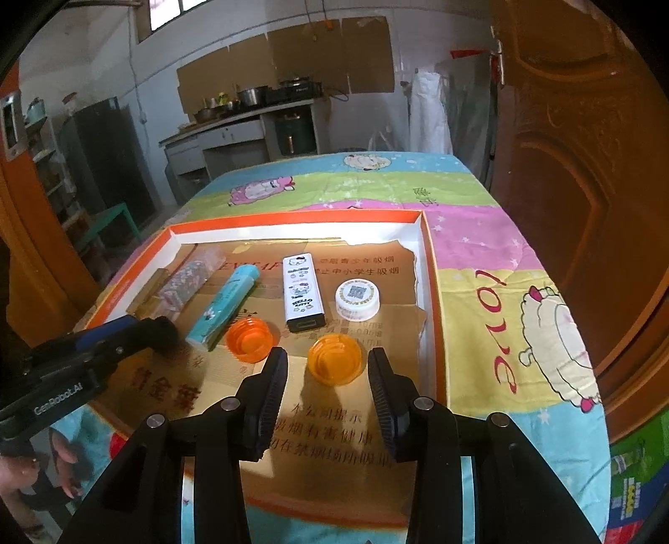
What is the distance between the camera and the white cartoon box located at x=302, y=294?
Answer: 17.7 cm
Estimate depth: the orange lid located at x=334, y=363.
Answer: 14.0 cm
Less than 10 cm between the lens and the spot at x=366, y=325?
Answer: no
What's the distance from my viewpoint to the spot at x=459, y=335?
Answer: 15.7 cm
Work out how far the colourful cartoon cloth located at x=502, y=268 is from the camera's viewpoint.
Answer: 20.0 cm
